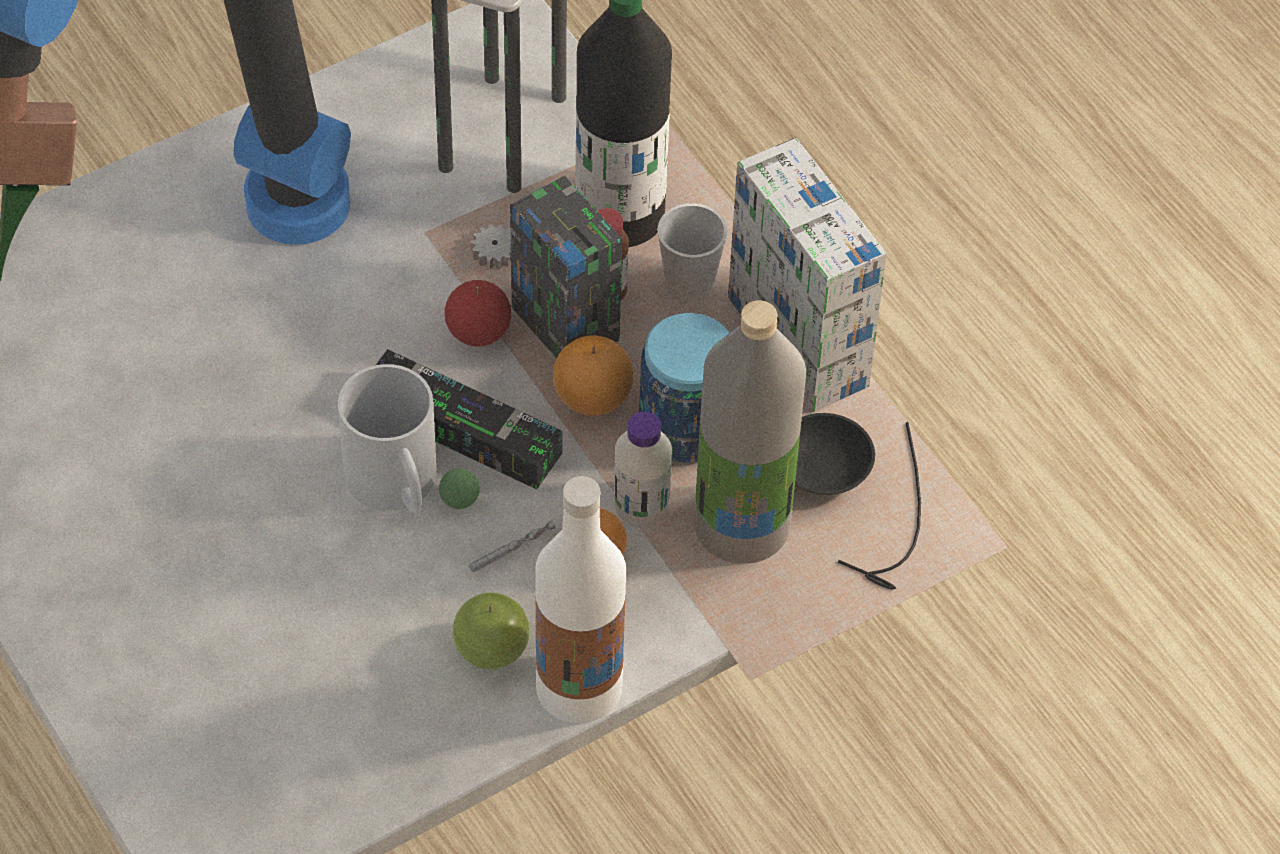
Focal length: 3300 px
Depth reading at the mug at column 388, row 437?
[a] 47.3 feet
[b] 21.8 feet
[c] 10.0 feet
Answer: c
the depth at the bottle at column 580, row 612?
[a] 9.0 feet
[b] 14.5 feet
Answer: a
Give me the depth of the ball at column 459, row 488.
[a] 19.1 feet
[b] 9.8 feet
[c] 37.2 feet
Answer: b
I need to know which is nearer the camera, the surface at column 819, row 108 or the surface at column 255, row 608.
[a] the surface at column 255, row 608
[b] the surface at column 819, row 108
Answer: a
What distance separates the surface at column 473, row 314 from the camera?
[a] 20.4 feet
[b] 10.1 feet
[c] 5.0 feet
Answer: b
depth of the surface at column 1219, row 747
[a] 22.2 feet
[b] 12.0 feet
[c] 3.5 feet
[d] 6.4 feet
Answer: b
